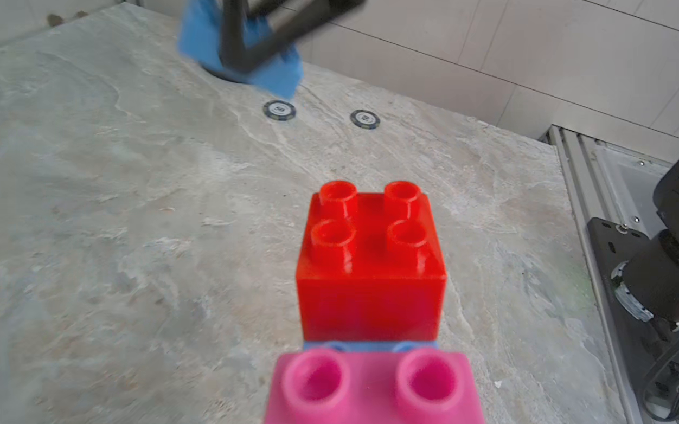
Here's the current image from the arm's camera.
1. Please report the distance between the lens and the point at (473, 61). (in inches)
Roughly 21.3 inches
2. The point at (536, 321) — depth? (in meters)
Roughly 0.298 meters
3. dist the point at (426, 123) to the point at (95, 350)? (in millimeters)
Roughly 408 millimeters
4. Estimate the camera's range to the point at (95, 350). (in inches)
Roughly 9.3 inches
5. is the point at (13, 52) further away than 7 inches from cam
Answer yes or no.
Yes
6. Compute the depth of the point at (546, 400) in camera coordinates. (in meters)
Roughly 0.253 meters
